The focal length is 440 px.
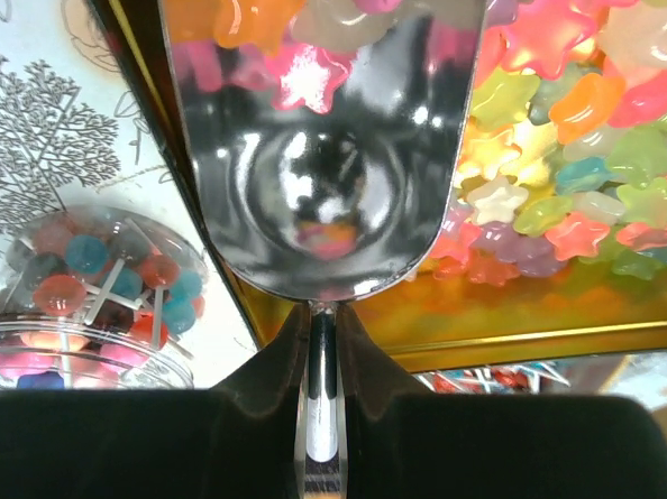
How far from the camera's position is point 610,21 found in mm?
108

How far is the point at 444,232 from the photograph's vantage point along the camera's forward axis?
0.533 ft

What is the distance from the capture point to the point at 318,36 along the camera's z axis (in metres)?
0.087

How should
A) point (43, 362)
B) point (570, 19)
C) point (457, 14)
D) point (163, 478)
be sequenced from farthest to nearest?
point (43, 362) > point (570, 19) > point (457, 14) > point (163, 478)

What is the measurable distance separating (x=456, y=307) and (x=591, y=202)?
6.4 centimetres

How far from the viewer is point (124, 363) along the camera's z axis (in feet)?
0.544

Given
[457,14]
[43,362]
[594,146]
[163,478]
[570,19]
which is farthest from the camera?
[43,362]

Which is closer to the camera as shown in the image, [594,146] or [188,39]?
[188,39]

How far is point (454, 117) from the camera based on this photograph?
9.6cm

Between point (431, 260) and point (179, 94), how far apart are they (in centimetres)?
11.5

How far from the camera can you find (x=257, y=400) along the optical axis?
0.071m

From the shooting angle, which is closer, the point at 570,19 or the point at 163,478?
the point at 163,478

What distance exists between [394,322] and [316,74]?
114 millimetres

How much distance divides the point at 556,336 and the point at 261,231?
131mm

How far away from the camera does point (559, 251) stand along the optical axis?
0.549 feet

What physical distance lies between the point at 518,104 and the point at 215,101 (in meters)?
0.084

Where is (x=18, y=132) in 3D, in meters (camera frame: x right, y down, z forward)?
(-0.101, -0.037, 0.140)

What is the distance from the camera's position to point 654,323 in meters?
0.167

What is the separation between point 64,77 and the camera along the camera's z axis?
0.418ft

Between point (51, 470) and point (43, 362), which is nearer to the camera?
point (51, 470)

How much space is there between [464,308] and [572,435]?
0.158 meters

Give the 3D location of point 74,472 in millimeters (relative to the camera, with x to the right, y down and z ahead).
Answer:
(-18, 15, 30)

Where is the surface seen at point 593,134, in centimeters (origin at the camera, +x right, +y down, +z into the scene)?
(7.8, -3.5, 13.3)
